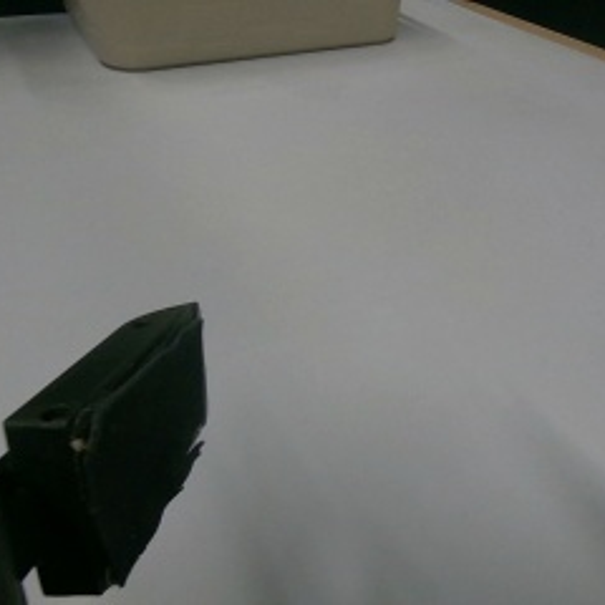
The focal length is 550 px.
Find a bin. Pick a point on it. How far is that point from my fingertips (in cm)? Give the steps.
Where the fingertips would meet: pixel (420, 334), depth ~ 11.2 cm
Bin: pixel (233, 31), depth ~ 39.8 cm
Forward = object depth - fingertip depth = 39.8 - 11.2 = 28.6 cm
Right of the fingertips ~ -11.4 cm
Down from the fingertips ~ -20.4 cm
Straight-line distance = sqrt(forward**2 + right**2 + down**2) = sqrt(28.6**2 + (-11.4)**2 + (-20.4)**2) = 36.9 cm
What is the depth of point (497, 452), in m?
0.169
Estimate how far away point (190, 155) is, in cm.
30.3
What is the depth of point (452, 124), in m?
0.353
